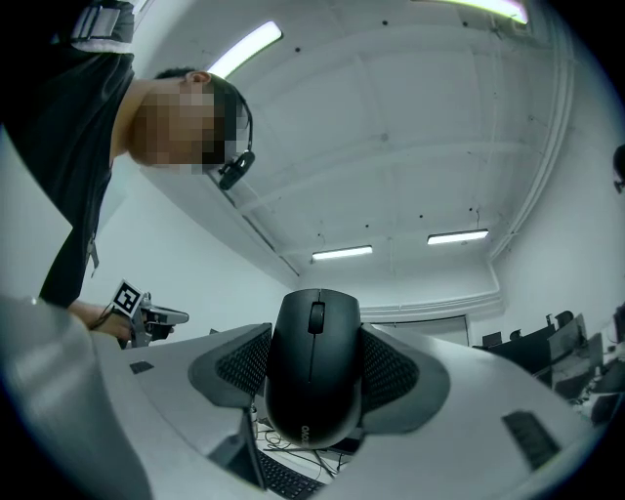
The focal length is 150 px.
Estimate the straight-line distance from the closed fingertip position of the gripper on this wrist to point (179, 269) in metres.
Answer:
2.47

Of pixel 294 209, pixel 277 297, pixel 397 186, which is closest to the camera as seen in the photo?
pixel 397 186

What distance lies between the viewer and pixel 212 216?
7.653 feet

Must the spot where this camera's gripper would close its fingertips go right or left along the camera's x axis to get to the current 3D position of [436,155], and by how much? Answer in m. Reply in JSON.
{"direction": "right", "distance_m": 1.655}

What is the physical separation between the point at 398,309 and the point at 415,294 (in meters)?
0.64

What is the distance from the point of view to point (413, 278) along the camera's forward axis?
3.14 meters

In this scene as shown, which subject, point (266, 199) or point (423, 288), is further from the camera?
point (423, 288)

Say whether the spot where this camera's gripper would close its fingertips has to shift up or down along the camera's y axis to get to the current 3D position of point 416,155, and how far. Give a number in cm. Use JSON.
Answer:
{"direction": "up", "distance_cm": 130.9}

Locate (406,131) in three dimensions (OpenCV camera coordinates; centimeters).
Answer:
(118.2, -152.8, 141.6)

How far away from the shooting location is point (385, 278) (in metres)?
3.47

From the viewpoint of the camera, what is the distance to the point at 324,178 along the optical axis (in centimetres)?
207.8

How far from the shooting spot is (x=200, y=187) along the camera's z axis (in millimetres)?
2157

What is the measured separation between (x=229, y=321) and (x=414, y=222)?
3.87m

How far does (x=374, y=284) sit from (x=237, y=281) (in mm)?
3119

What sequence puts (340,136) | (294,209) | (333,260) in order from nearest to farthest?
(340,136) < (294,209) < (333,260)

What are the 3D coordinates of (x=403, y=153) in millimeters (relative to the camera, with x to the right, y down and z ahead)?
(1172, -1268, 1574)

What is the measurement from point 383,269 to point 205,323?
12.880ft

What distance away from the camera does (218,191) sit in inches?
98.53

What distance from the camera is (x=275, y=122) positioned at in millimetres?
1607

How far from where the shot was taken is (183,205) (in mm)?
1840

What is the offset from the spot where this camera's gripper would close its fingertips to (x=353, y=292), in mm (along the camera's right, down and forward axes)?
(997, 1053, 3583)

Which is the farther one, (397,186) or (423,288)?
(423,288)

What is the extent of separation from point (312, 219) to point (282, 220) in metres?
0.67

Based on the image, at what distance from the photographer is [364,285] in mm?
3642

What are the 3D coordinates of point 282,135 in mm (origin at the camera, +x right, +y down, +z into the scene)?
(-450, -1606, 1743)

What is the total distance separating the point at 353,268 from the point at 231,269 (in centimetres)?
300.6

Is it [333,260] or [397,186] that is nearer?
[397,186]
